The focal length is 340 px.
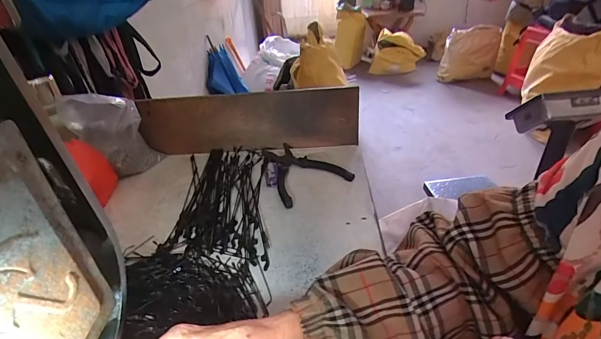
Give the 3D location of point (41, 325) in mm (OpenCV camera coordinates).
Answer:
(-110, 66, 143)

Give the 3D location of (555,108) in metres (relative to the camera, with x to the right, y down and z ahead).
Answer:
(0.680, -0.161, 0.901)

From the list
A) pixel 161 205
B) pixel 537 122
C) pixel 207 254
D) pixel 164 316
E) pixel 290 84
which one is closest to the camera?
pixel 164 316

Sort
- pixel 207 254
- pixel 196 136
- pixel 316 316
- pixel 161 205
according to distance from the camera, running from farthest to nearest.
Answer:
1. pixel 196 136
2. pixel 161 205
3. pixel 207 254
4. pixel 316 316

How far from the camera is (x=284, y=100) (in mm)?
629

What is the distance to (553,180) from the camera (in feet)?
0.85

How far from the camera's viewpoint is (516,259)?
10.22 inches

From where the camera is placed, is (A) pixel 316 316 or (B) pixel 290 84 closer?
(A) pixel 316 316

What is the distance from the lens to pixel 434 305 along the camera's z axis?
286 millimetres

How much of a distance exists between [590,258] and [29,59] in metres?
0.81

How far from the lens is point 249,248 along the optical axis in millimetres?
433

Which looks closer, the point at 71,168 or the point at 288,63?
the point at 71,168

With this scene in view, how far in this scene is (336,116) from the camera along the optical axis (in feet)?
2.03

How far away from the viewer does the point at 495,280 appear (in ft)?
0.89

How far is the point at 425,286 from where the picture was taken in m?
0.29

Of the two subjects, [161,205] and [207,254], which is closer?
[207,254]

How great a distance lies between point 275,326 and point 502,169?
6.816 ft

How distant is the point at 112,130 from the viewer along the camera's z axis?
583mm

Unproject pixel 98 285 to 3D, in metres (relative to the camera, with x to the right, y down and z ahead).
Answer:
(-0.112, 0.064, 0.187)

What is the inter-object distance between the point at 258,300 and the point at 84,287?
0.22 m

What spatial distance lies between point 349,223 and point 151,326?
266 millimetres

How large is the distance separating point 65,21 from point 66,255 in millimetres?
527
